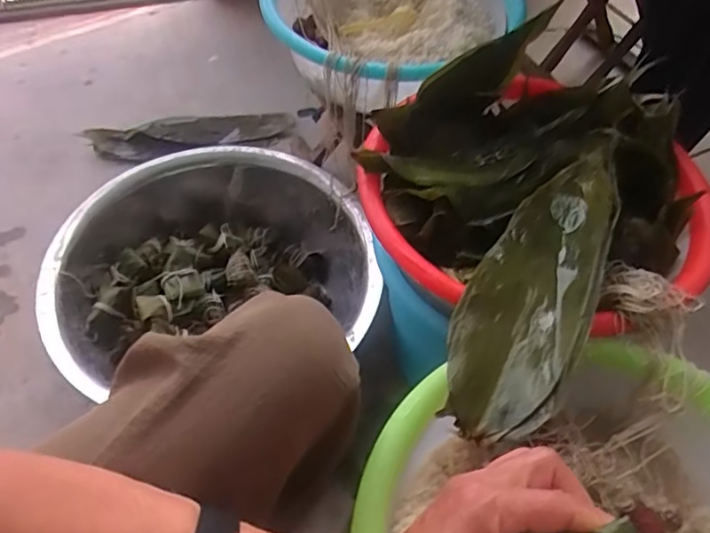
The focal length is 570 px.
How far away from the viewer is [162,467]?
12.74 inches

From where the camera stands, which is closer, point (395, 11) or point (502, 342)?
point (502, 342)

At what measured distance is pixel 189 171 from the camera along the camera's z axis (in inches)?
37.62

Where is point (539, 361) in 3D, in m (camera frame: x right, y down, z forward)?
(0.149, 0.077, 0.464)

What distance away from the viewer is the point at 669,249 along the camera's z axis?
0.602 m

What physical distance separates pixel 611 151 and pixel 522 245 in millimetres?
180

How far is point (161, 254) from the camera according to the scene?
36.22 inches

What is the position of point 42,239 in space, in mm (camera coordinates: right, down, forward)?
(-558, -48, 1024)

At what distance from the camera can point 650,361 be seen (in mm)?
502

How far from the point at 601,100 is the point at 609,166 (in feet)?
0.458

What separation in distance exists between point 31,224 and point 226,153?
0.401 metres

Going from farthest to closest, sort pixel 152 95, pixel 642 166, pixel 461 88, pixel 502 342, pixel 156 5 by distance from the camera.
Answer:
pixel 156 5, pixel 152 95, pixel 461 88, pixel 642 166, pixel 502 342

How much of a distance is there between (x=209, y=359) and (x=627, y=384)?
405 mm

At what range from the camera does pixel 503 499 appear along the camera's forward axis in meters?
0.290

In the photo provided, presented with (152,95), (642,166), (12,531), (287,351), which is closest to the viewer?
(12,531)

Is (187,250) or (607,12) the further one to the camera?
(607,12)

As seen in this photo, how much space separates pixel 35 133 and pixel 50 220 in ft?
1.055

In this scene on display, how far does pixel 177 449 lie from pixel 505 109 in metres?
0.626

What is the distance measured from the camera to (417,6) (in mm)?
991

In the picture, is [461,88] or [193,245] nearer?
[461,88]

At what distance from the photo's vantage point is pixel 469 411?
433 mm

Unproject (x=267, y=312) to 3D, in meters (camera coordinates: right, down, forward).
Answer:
(-0.056, 0.029, 0.367)

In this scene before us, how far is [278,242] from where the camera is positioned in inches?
38.32
